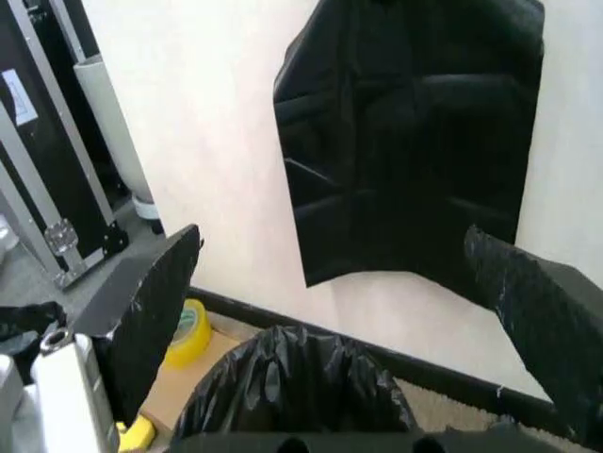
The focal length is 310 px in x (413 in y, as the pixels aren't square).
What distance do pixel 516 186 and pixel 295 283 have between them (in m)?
0.42

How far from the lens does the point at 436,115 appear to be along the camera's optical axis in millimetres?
359

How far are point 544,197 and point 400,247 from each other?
18.2 centimetres

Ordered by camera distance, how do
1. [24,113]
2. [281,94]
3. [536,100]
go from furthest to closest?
[24,113]
[281,94]
[536,100]

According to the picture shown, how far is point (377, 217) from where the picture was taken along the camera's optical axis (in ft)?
1.51

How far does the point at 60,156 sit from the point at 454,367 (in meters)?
1.20

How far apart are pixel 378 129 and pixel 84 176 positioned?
1062 mm

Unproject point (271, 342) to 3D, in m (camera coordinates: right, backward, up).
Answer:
(-0.031, -0.384, -0.109)

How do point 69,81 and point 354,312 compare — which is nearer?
point 354,312

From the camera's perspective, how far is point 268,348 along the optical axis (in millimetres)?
382

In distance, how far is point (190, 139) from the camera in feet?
2.05

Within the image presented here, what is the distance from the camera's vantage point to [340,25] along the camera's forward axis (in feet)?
1.19

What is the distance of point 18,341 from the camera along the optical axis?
0.73 m

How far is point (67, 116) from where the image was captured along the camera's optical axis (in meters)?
0.99

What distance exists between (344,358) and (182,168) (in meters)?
0.48

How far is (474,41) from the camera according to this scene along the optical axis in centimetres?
31.2

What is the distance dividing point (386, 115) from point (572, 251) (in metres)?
0.27

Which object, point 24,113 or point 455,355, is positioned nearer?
point 455,355

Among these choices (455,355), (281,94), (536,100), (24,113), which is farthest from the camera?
(24,113)

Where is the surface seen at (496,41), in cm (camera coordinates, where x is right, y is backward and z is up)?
(20.0, -30.3, 13.8)

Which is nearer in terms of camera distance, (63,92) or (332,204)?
(332,204)

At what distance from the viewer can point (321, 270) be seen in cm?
51.4

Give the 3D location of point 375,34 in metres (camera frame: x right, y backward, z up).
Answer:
(0.091, -0.351, 0.165)
